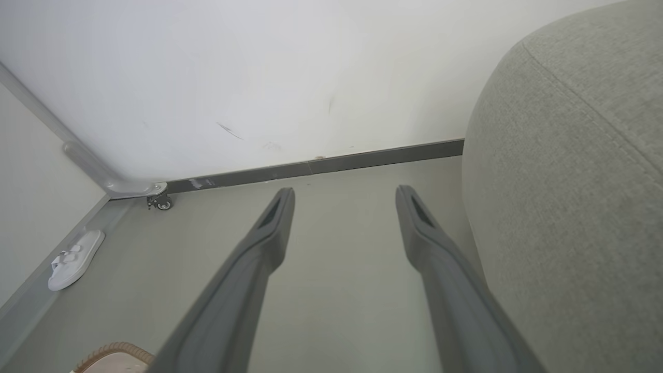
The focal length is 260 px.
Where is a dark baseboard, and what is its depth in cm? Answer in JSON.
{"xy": [362, 157], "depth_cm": 63.6}
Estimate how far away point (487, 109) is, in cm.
26.6
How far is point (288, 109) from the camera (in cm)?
56.1
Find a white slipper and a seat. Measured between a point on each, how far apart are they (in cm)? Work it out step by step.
White slipper: at (75, 259), depth: about 64.4 cm
Seat: at (570, 182), depth: about 15.1 cm
Difference in the image plane: about 84.1 cm
Depth difference = 64.4 - 15.1 = 49.3 cm
Straight-line distance = sqrt(difference in the image plane^2 + depth difference^2) = sqrt(84.1^2 + 49.3^2) = 97.5 cm
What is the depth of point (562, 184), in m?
0.156
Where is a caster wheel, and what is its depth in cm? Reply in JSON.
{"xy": [164, 205], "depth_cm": 74.3}
